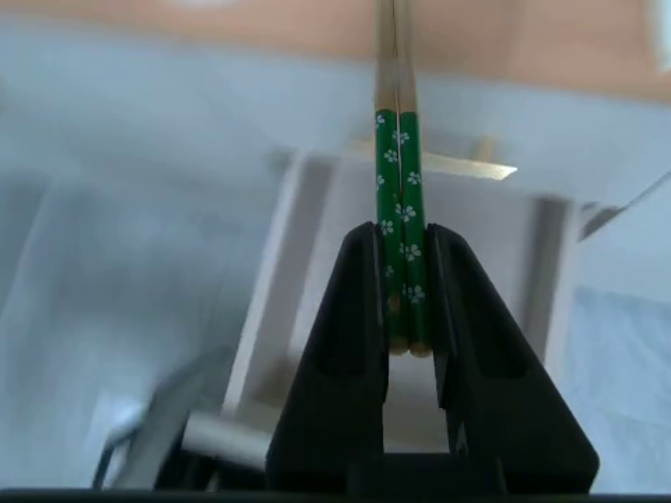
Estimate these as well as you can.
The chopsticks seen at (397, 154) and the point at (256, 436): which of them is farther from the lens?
the point at (256, 436)

